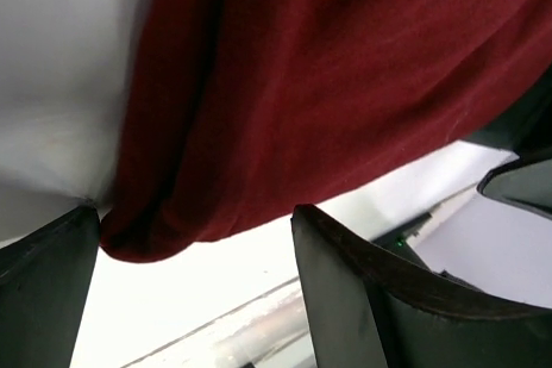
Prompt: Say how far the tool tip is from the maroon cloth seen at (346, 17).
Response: 7.3 centimetres

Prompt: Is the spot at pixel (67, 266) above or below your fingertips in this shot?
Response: below

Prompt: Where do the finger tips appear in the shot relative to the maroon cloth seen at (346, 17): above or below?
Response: below

